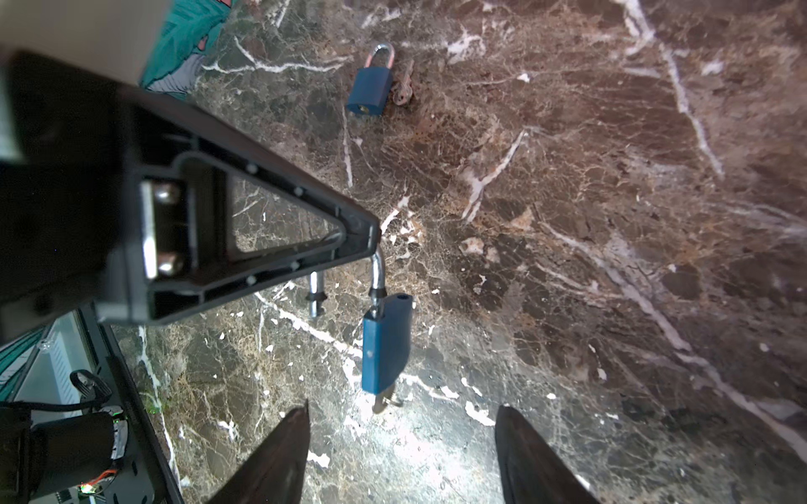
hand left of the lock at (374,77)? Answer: no
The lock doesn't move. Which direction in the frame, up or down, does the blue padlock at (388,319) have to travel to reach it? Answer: up
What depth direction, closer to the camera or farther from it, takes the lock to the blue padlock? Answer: closer
